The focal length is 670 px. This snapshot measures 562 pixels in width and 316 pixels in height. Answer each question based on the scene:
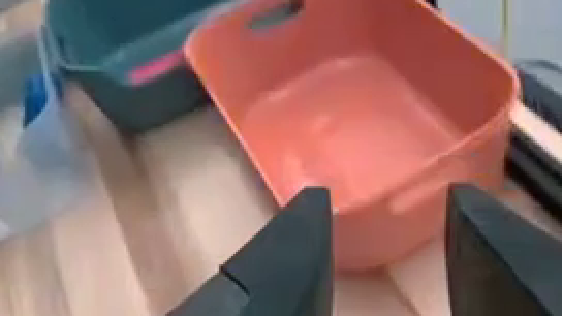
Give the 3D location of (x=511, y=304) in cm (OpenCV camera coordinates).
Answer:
(2.5, 1.6, 7.4)

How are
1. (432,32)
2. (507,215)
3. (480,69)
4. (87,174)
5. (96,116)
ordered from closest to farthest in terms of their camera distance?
(507,215) < (480,69) < (432,32) < (87,174) < (96,116)

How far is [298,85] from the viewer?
0.51m

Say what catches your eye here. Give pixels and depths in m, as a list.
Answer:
- teal tray (151, 17): 0.599 m
- orange tray (356, 110): 0.477 m

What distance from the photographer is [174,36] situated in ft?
1.97

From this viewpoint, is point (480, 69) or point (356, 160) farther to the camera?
point (356, 160)

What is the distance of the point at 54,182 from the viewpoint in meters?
0.47

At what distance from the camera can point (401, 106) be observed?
0.47 metres

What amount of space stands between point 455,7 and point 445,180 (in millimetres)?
1687

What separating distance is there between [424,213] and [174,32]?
1.093 feet

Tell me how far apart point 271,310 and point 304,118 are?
42.0cm

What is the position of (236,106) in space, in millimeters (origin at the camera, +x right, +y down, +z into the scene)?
(-31, -38, 484)

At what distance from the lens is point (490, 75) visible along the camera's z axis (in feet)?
1.22

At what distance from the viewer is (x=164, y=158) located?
0.50m

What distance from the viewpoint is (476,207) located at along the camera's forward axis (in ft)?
0.31

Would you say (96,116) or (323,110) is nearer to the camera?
(323,110)

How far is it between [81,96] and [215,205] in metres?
0.20

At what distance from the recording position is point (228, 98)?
472mm
